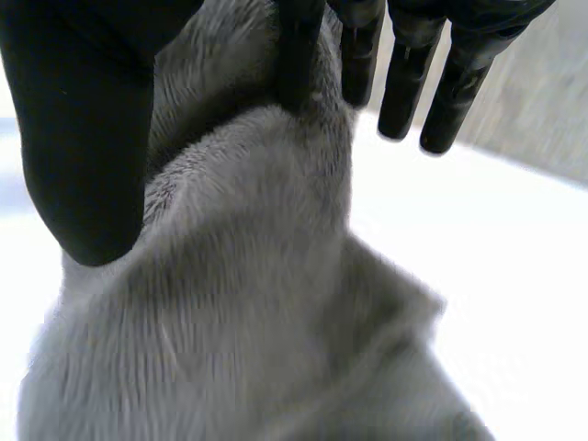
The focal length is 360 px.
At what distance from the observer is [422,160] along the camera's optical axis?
62.7 centimetres

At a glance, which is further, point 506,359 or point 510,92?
point 510,92

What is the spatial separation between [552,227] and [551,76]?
25.9 centimetres

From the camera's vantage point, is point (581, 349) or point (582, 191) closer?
point (581, 349)

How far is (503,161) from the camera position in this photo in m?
0.652

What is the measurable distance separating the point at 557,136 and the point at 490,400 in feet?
1.592

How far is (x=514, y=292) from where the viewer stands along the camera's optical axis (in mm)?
433

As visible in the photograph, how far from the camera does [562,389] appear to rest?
35.0 centimetres

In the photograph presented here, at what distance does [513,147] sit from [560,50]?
0.162m

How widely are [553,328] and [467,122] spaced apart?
422 mm

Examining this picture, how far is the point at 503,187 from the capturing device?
0.587m

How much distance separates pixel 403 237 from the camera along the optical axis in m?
0.484

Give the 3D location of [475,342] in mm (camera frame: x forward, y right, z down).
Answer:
(379, 195, 132)

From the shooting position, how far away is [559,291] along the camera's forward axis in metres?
0.438

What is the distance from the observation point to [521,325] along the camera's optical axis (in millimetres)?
399

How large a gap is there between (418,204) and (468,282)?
14.3 centimetres

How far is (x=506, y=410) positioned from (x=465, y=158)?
43.9 centimetres

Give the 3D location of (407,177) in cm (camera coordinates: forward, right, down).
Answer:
(58.5, 18.9, -6.4)

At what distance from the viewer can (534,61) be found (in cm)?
59.6

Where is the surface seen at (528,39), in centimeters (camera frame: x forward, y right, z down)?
(59.3, 39.4, -29.5)

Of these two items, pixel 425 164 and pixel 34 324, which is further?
pixel 425 164
